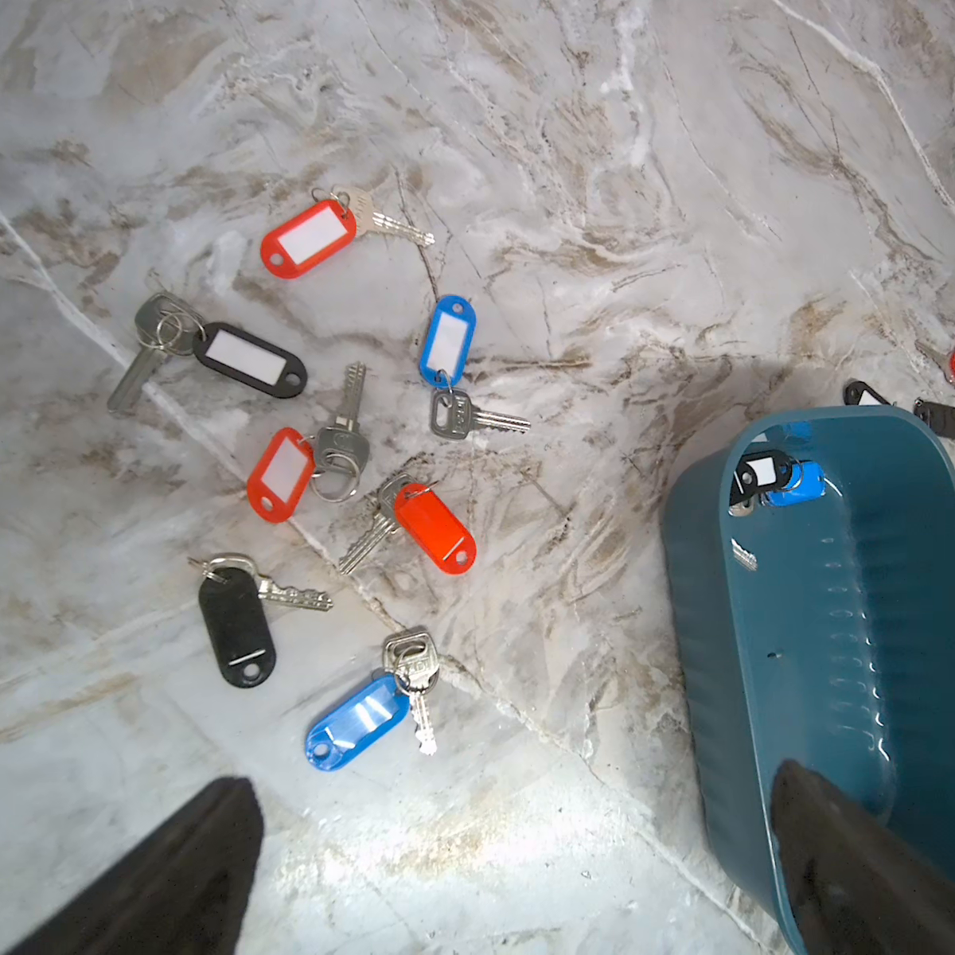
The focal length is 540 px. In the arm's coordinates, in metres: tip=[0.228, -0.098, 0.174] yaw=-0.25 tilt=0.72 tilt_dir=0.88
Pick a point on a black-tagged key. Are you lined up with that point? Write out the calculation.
Black-tagged key: pixel (231, 594)
Spot straight below the gripper: (392, 674)
Error right in the picture: about -0.068 m
Error up in the picture: about 0.033 m
Picture right, in the arm's axes = (cos(yaw), sin(yaw)) = (cos(-0.25), sin(-0.25)) = (0.969, -0.247)
Picture up, in the arm's axes = (-sin(yaw), cos(yaw)) = (0.247, 0.969)
Move = error right * picture right + error up * picture up = -0.068 * (0.969, -0.247) + 0.033 * (0.247, 0.969) = (-0.058, 0.049) m
Goal = tip + move = (0.228, -0.098) + (-0.058, 0.049) = (0.170, -0.049) m
Length of the move = sqrt((-0.058)^2 + 0.049^2) = 0.076 m
Lined up (within 0.02 m)? 0.076 >= 0.02, so no
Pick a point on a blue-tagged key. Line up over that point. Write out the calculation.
Blue-tagged key: pixel (374, 711)
Spot straight below the gripper: (392, 674)
Error right in the picture: about -0.007 m
Error up in the picture: about -0.015 m
Picture right, in the arm's axes = (cos(yaw), sin(yaw)) = (cos(-0.25), sin(-0.25)) = (0.969, -0.247)
Picture up, in the arm's axes = (-sin(yaw), cos(yaw)) = (0.247, 0.969)
Move = error right * picture right + error up * picture up = -0.007 * (0.969, -0.247) + (-0.015) * (0.247, 0.969) = (-0.010, -0.013) m
Goal = tip + move = (0.228, -0.098) + (-0.010, -0.013) = (0.218, -0.111) m
Length of the move = sqrt((-0.010)^2 + (-0.013)^2) = 0.016 m
Lined up already (within 0.02 m)? 0.016 < 0.02, so yes
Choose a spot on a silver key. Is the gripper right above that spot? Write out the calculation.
Silver key: pixel (458, 415)
Spot straight below the gripper: (392, 674)
Error right in the picture: about 0.028 m
Error up in the picture: about 0.116 m
Picture right, in the arm's axes = (cos(yaw), sin(yaw)) = (cos(-0.25), sin(-0.25)) = (0.969, -0.247)
Picture up, in the arm's axes = (-sin(yaw), cos(yaw)) = (0.247, 0.969)
Move = error right * picture right + error up * picture up = 0.028 * (0.969, -0.247) + 0.116 * (0.247, 0.969) = (0.056, 0.105) m
Goal = tip + move = (0.228, -0.098) + (0.056, 0.105) = (0.284, 0.007) m
Length of the move = sqrt(0.056^2 + 0.105^2) = 0.119 m
Lined up (within 0.02 m)? 0.119 >= 0.02, so no
